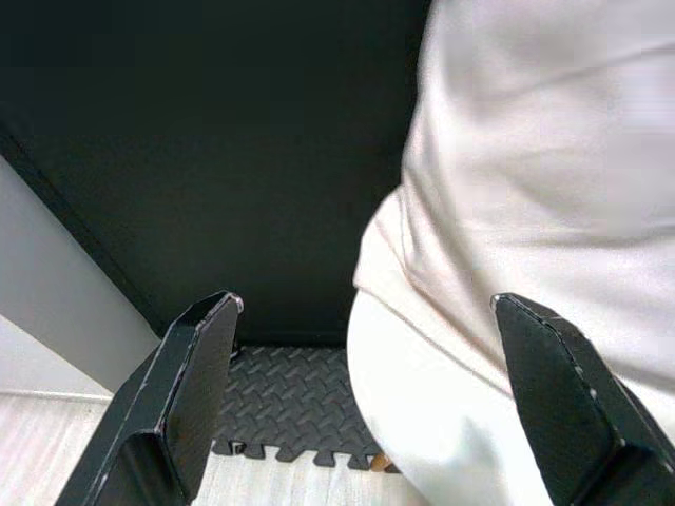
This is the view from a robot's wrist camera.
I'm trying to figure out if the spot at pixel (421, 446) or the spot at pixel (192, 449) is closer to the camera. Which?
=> The spot at pixel (192, 449) is in front.
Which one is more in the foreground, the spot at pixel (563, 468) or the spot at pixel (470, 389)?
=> The spot at pixel (563, 468) is the nearer one.
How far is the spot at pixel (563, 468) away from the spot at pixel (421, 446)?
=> 9.1 inches
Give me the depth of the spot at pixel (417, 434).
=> 11.6 inches.
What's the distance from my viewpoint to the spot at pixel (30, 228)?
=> I'd say 19.3 inches.
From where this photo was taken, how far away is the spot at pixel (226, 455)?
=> That's 27.4 inches.
